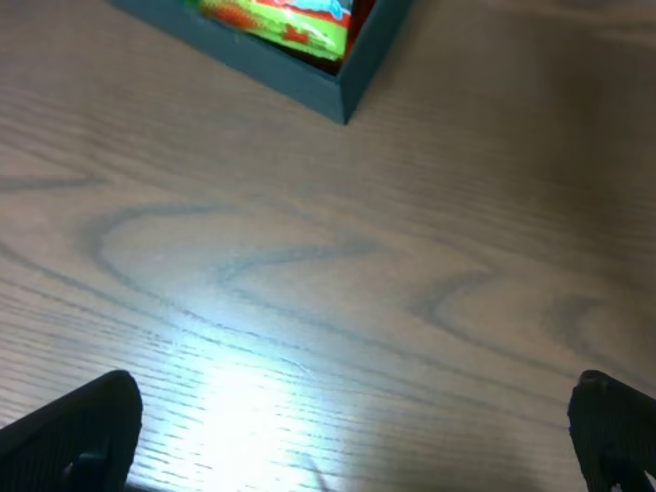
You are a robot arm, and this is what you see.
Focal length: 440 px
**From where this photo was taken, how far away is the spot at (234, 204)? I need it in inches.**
Approximately 12.2 in.

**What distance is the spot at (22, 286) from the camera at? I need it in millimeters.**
Approximately 318 mm.

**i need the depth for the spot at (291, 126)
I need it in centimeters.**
Approximately 30.7 cm.

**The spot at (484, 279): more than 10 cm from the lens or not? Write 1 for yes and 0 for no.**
1

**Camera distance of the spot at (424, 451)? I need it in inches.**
Approximately 11.8 in.

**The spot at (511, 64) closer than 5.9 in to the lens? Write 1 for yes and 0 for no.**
0

